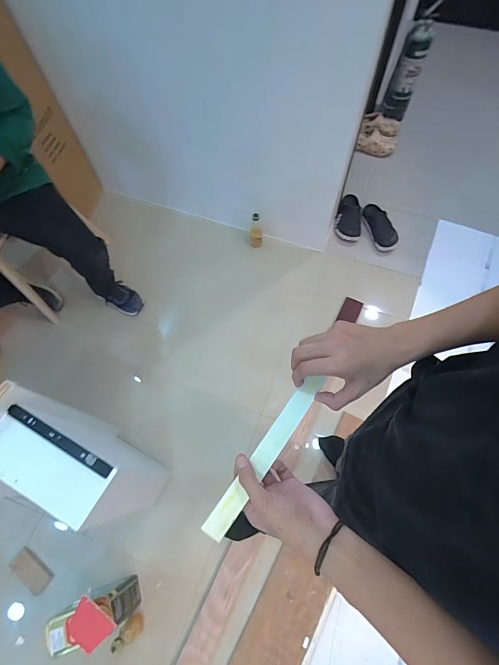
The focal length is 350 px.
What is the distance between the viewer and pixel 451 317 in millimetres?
397

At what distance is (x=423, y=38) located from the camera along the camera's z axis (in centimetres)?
161.7

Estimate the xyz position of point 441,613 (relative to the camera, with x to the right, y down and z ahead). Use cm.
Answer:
(16.1, 23.6, 29.0)

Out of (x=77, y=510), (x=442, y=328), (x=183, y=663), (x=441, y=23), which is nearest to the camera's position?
(x=442, y=328)

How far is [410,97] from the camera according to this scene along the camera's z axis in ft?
6.163

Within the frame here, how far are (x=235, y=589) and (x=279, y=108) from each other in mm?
1618

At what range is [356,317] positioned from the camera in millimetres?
1577

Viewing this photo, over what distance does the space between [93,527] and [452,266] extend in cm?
179.7

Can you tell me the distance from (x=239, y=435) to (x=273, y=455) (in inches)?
38.31

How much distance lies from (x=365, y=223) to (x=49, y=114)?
58.24 inches

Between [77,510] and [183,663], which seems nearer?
[77,510]

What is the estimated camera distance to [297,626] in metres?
1.070

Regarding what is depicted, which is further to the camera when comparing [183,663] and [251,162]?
[251,162]

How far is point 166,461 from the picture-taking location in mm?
1297

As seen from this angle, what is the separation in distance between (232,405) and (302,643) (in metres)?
0.768

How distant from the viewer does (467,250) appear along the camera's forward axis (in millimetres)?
1609

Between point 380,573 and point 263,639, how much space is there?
3.384 feet

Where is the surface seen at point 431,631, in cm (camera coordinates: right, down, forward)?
(14.9, 24.5, 28.2)

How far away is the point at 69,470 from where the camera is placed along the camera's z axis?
655mm

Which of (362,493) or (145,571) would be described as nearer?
(362,493)

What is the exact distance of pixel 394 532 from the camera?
0.357m

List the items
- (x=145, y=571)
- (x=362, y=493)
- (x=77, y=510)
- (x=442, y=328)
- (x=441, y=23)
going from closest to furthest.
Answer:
1. (x=442, y=328)
2. (x=362, y=493)
3. (x=77, y=510)
4. (x=145, y=571)
5. (x=441, y=23)

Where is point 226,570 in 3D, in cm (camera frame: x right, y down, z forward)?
(-7.7, 80.8, 117.4)
